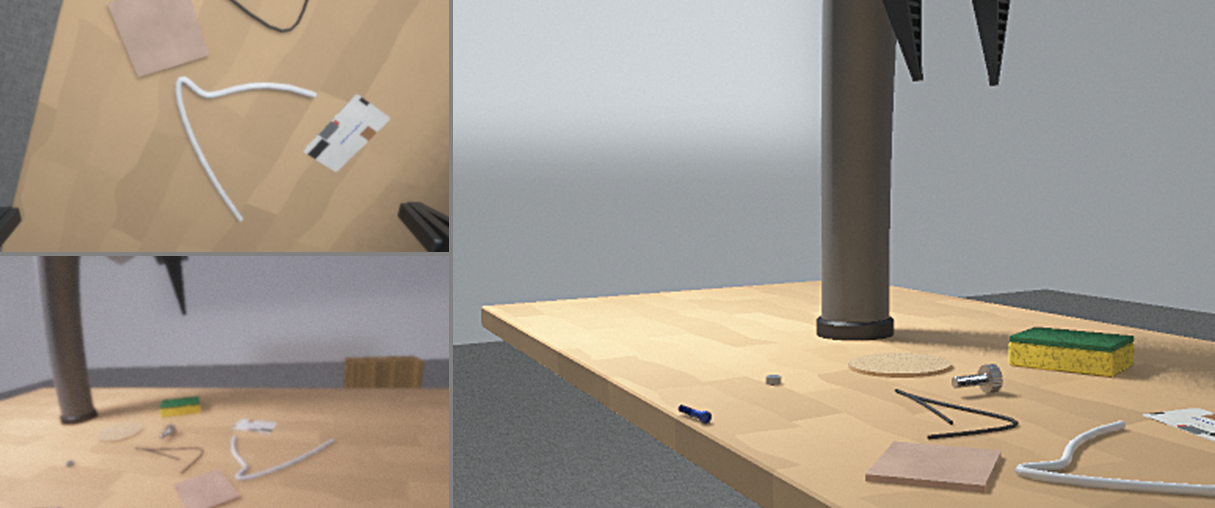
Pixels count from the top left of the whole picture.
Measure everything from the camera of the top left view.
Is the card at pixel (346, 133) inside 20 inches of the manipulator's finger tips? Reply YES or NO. YES
